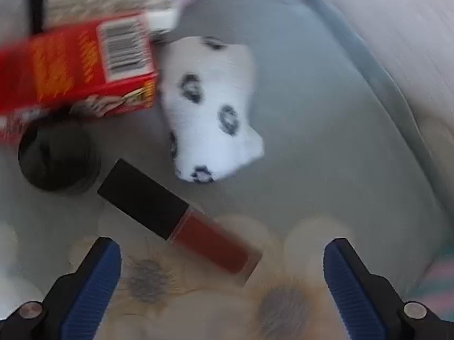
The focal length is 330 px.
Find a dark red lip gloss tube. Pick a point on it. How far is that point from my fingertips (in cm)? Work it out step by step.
Where the fingertips would meet: at (217, 244), depth ≈ 12.9 cm
Dark red lip gloss tube: at (182, 220), depth ≈ 17.3 cm
Ahead = object depth − fingertip depth = 17.3 − 12.9 = 4.4 cm
Right of the fingertips ≈ -1.8 cm
Down from the fingertips ≈ -0.1 cm
Total distance = √(ahead² + right² + down²) = √(4.4² + (-1.8)² + (-0.1)²) = 4.8 cm
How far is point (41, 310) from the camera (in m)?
0.07
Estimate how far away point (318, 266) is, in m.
0.19
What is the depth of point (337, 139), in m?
0.20
